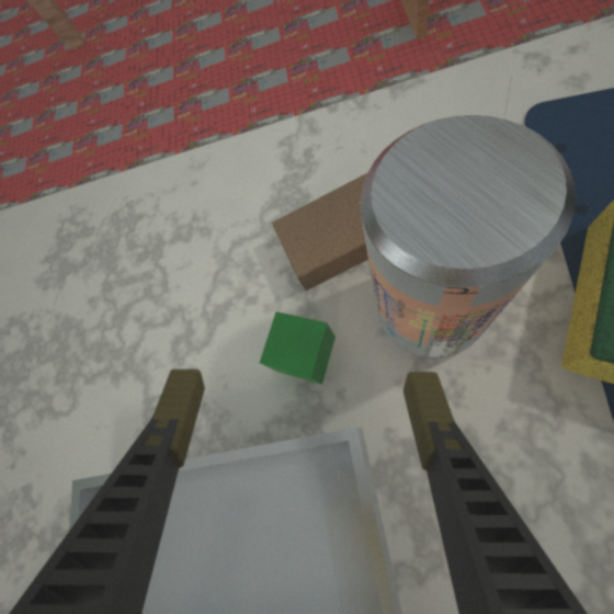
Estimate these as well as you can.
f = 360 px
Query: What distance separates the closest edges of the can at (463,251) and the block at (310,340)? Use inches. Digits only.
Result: 1.2
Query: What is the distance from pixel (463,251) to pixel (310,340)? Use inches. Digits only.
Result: 4.4
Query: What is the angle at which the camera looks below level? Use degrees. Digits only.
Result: 67
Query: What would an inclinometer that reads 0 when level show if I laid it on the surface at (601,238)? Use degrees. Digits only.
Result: 90
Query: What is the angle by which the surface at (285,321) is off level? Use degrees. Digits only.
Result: 0
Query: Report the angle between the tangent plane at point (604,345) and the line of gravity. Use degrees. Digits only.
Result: 89
